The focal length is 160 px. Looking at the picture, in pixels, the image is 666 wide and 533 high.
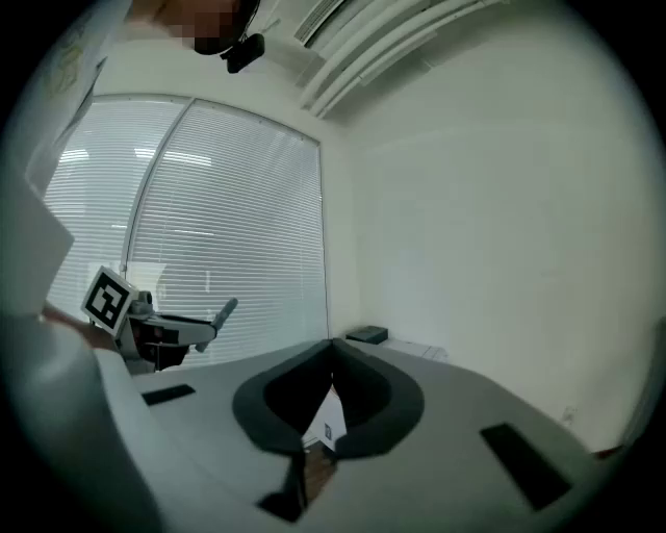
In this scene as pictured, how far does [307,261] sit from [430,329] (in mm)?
815

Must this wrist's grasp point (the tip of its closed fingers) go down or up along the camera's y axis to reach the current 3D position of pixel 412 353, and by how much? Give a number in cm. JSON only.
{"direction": "down", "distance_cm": 39.9}

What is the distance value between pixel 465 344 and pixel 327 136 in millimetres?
1849

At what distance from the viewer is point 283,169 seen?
958 mm

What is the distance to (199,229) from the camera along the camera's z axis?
637mm

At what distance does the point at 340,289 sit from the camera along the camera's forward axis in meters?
1.07

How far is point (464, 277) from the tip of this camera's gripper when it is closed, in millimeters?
811

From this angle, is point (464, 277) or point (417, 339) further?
point (417, 339)

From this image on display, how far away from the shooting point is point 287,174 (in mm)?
974

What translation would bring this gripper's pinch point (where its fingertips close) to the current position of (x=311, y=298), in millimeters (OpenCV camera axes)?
(-131, 155, 850)

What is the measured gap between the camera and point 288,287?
88.1 centimetres

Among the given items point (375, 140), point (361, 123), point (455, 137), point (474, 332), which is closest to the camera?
point (474, 332)

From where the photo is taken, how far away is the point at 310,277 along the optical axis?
0.97m

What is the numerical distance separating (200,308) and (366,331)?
3.102 ft

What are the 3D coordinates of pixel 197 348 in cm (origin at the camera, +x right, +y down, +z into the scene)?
(-20.3, 12.4, 17.3)

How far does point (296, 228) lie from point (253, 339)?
68.8 centimetres

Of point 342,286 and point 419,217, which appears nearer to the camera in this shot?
point 419,217

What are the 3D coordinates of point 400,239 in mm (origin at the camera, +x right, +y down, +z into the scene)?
(410, -154, 925)

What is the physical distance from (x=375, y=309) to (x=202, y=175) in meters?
1.36

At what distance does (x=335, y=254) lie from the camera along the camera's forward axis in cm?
109.1

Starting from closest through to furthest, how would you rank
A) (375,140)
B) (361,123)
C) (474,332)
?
(474,332)
(375,140)
(361,123)

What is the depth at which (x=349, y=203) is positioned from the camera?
1.25 metres

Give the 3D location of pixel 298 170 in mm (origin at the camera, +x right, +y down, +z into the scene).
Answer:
(-259, -686, 1026)

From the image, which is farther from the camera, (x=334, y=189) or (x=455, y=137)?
(x=334, y=189)

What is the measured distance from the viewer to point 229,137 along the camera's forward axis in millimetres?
736

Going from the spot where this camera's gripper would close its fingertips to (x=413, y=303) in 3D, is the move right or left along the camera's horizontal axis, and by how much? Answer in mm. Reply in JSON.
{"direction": "right", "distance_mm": 464}

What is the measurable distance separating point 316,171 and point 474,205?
3.526ft
